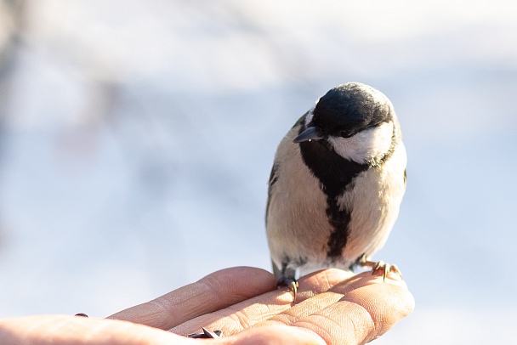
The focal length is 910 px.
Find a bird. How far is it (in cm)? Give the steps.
Position in the image: (337, 186)
Opposite edges: (294, 298), (369, 86)
Size in pixels = sqrt((369 - 294)^2 + (298 - 86)^2) = 225 px
Actual size ≈ 8.6 cm
Distance from the camera = focal length * actual size / size in pixels = 910 * 8.6 / 225 = 34.8 cm
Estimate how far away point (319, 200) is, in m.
0.34
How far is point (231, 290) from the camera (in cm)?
34.4
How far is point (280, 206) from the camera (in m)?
0.36
